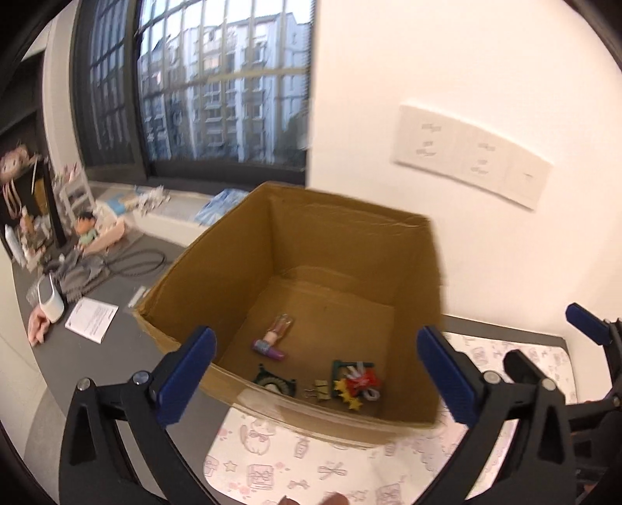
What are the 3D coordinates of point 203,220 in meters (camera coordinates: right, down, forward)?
(-0.259, -0.083, 0.500)

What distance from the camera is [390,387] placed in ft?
0.95

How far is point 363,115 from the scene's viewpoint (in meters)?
0.28

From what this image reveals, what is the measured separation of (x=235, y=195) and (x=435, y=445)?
66.7 cm

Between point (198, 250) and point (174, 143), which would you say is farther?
point (174, 143)

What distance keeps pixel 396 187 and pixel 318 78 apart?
198 millimetres

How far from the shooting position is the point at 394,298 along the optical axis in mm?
444

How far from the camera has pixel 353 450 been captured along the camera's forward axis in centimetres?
26.2

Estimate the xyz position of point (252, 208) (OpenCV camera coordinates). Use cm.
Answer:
(-10.1, -7.7, 36.4)

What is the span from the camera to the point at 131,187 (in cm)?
70.8

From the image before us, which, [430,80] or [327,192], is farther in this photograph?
[327,192]

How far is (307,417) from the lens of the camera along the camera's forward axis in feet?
0.51

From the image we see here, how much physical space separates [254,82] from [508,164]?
2.164 feet

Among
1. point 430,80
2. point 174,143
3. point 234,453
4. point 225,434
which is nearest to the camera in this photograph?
point 430,80

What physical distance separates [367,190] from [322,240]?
0.12 metres

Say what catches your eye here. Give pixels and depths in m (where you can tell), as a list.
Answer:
- red snack (361, 383): 0.324 m
- box (217, 268): 0.306 m
- paper sheet (92, 320)

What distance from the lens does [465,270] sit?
381 millimetres

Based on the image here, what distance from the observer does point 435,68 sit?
20.4cm
